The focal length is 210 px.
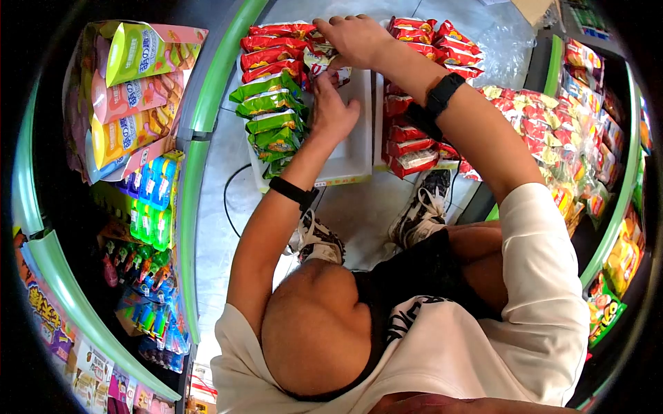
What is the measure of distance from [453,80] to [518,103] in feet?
1.300

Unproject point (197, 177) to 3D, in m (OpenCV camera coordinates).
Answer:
(-0.265, -0.051, 0.343)

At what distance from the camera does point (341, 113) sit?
0.336 metres

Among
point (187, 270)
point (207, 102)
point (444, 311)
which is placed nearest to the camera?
point (444, 311)

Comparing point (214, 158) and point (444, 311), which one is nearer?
point (444, 311)

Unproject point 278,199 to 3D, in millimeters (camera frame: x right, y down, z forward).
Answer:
(-86, -7, 314)

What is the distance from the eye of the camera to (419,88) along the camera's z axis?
0.226 m

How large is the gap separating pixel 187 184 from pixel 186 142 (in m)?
0.083

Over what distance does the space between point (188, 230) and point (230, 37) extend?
39.3cm

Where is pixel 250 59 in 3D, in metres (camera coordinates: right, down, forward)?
(-0.133, -0.226, 0.255)

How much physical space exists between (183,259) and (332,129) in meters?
0.446

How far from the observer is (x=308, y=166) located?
13.14 inches

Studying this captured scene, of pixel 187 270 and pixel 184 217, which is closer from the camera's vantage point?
pixel 184 217

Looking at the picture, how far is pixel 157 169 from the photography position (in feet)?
0.790

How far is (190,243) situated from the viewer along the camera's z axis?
407 millimetres

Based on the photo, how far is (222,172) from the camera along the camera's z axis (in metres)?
0.495

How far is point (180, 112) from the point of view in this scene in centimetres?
25.2

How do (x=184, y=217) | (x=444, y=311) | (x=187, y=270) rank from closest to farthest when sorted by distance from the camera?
(x=444, y=311)
(x=184, y=217)
(x=187, y=270)

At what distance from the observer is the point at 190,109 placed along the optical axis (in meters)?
0.254

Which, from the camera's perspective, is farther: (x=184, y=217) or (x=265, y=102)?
(x=184, y=217)

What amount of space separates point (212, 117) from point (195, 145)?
5.7cm

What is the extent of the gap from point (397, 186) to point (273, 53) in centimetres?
46.9

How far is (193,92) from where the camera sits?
0.801ft
